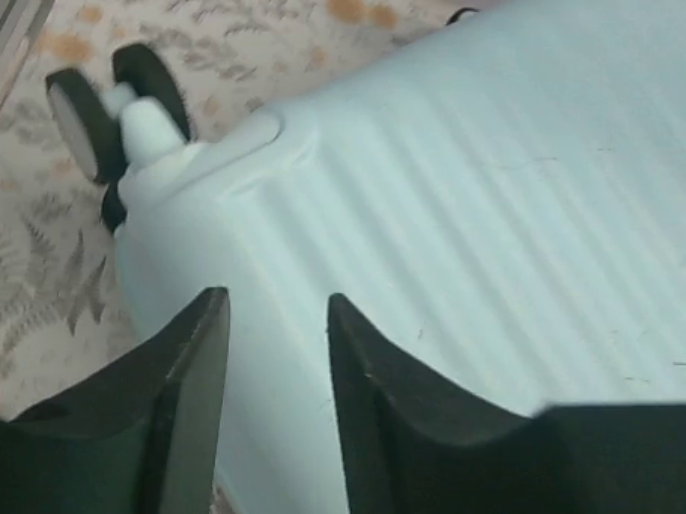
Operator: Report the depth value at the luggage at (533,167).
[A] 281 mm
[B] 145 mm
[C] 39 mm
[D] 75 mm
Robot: [A]
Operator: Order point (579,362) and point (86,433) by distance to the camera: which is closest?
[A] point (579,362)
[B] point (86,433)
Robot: [B]
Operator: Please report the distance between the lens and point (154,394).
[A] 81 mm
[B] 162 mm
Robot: [A]
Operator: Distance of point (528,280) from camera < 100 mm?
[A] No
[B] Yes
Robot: [A]
